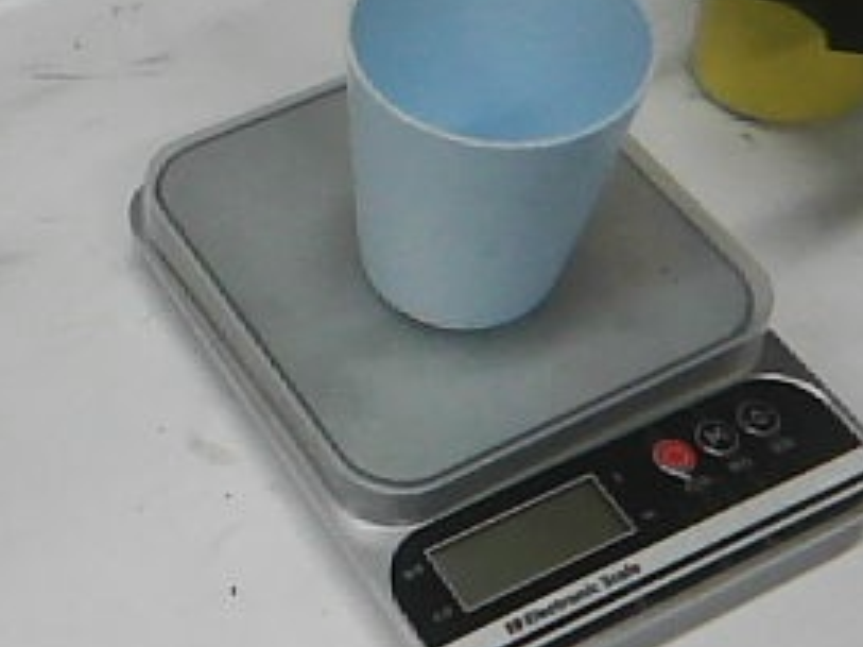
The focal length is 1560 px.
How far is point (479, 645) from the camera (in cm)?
39.8
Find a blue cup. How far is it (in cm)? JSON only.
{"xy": [498, 49], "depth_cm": 41.8}
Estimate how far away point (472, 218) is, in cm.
38.7
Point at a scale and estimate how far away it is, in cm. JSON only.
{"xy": [555, 486], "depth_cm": 42.4}
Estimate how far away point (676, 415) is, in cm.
43.8
